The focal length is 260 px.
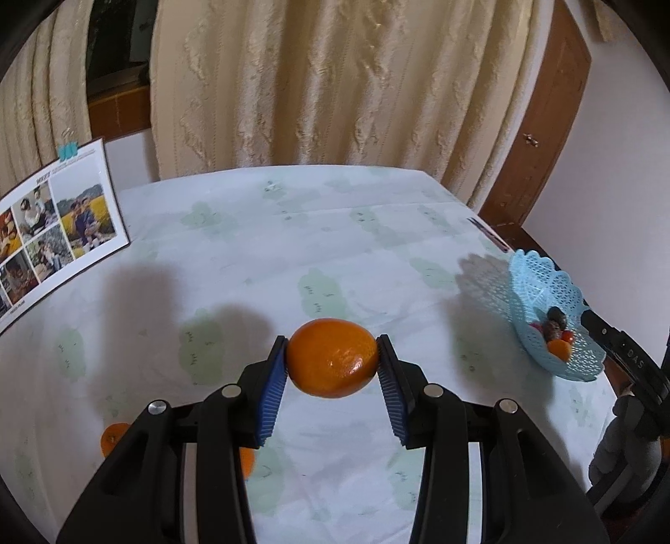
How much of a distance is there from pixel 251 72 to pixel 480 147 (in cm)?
82.6

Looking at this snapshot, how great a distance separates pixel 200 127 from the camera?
462 mm

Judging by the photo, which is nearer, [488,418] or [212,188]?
[488,418]

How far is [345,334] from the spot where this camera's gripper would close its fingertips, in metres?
0.019

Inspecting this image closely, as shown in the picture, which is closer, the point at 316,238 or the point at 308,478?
the point at 308,478

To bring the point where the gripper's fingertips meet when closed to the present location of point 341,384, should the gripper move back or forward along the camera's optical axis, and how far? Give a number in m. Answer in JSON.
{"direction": "back", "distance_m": 0.023}

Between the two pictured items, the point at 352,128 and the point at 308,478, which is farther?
the point at 352,128

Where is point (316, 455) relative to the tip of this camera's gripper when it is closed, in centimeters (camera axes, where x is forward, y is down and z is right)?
(2.2, 9.5, -1.1)

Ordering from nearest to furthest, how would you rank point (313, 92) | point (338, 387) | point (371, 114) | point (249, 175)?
point (338, 387) < point (249, 175) < point (313, 92) < point (371, 114)

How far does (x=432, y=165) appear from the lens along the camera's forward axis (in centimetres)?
81.3

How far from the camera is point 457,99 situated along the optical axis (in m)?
0.617

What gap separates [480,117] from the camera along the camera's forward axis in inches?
26.80

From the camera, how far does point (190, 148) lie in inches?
19.27

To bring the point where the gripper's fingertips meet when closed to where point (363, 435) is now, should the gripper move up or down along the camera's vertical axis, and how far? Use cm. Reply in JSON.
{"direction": "down", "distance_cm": 8.7}

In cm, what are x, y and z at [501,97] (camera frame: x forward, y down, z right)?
(60.9, -64.5, 61.1)

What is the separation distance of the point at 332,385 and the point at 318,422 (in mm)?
90

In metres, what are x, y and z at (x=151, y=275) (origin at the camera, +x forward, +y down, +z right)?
(0.230, 0.000, -0.196)

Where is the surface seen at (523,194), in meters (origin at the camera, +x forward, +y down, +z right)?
(1.577, -0.653, 1.534)

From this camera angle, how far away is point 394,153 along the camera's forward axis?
76.6 centimetres

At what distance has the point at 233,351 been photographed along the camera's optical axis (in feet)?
0.648

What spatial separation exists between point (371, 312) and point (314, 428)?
127 millimetres

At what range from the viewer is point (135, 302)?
20.4cm

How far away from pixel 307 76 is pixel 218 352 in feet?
1.754

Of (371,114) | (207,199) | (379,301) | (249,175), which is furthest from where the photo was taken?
(371,114)

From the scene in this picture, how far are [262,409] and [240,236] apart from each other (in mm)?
253

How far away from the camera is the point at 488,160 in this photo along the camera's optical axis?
0.824 meters

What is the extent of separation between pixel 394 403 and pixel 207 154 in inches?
25.04
